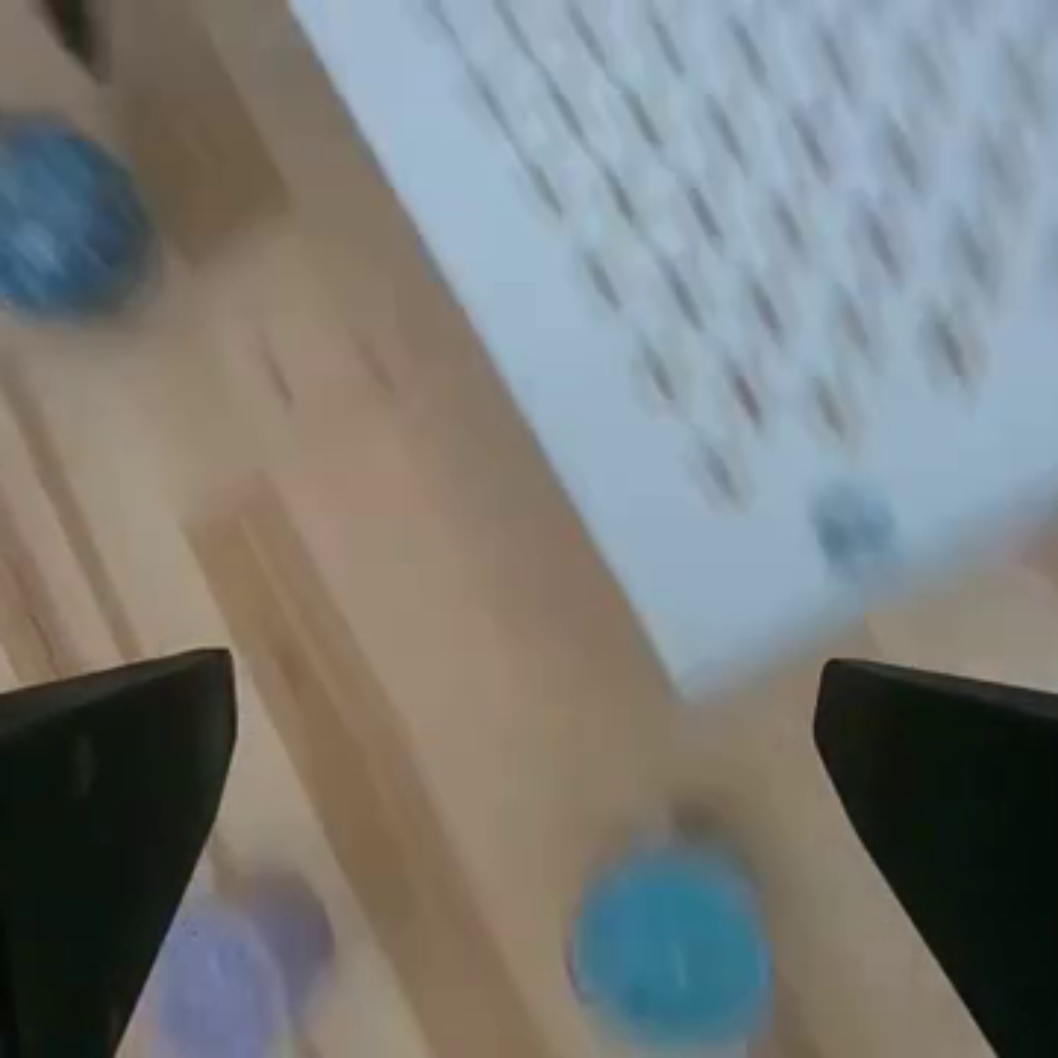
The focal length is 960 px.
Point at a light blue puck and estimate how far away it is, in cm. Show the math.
Pixel: (674, 938)
Edges: (574, 947), (765, 947)
Size in pixels = 765 - 574 = 191 px
Actual size ≈ 4.8 cm
Distance from the camera = focal length × actual size / size in pixels = 960 × 4.8 / 191 = 24.1 cm
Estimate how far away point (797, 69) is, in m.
0.125
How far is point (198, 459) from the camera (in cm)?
33.1
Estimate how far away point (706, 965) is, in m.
0.239
